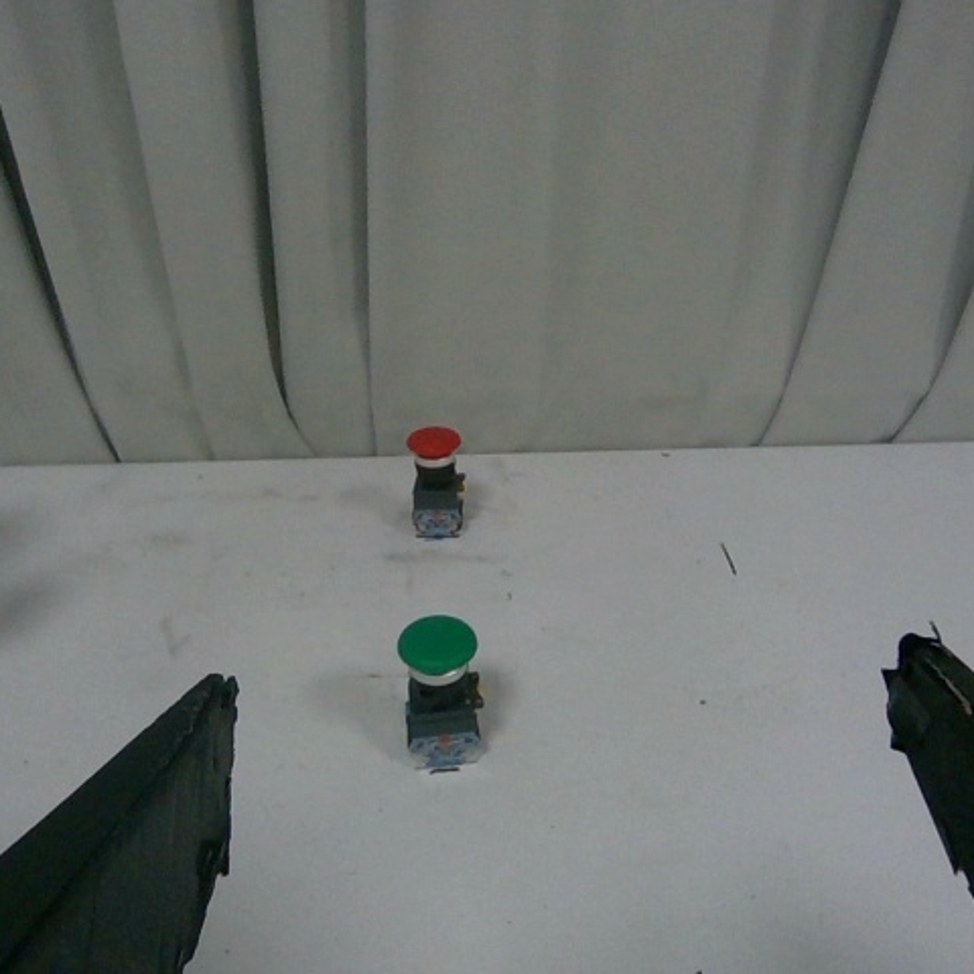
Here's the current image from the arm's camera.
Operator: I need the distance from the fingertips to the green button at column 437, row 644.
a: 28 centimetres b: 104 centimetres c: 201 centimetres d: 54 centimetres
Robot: a
